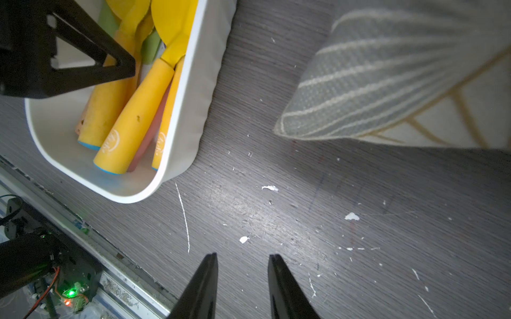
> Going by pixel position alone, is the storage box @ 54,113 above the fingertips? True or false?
True.
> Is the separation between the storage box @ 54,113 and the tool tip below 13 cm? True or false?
False.
